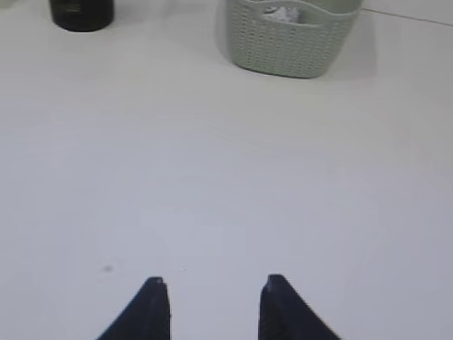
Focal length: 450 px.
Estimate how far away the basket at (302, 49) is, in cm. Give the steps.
Actual span: about 13.2 cm
Edges: (227, 34), (347, 34)
Span in pixels = 347 - 227 = 120 px
Depth = focal length * actual span / span in pixels = 450 * 13.2 / 120 = 49.5 cm
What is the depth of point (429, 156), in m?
0.48
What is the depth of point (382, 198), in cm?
44.1
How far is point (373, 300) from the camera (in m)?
0.37
